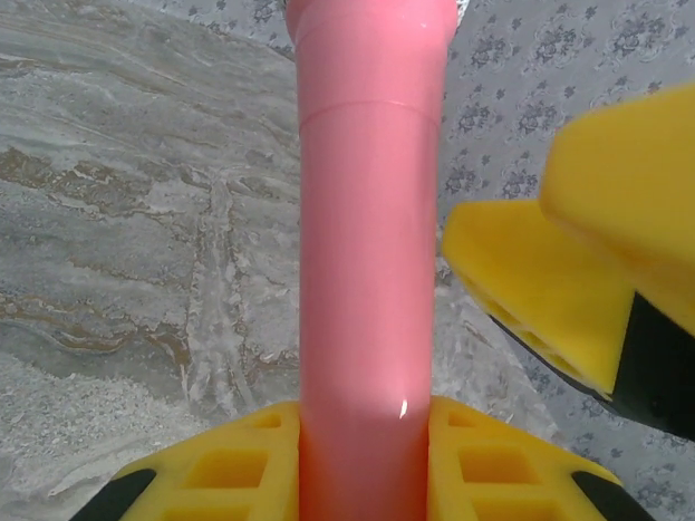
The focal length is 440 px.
[request] Range to the spot at pixel (45, 90)?
[a] 474 mm
[b] 318 mm
[reply] b
[request] Range to the spot at pixel (552, 399)?
[a] 861 mm
[b] 563 mm
[reply] b
[request] Range to the spot at pixel (198, 45)?
[a] 44 mm
[b] 461 mm
[c] 211 mm
[d] 96 mm
[reply] b
[request] Range to the spot at pixel (190, 145)?
[a] 238 mm
[b] 150 mm
[c] 379 mm
[reply] c
[request] Range to the spot at pixel (248, 17)?
[a] 535 mm
[b] 282 mm
[c] 149 mm
[reply] a
[request] Range to the spot at pixel (377, 272)?
[a] 126 mm
[b] 77 mm
[reply] b
[request] If you measured straight from the spot at pixel (552, 399) to the spot at pixel (190, 145) with a ruler, what would you get?
[a] 526 mm
[b] 332 mm
[reply] a
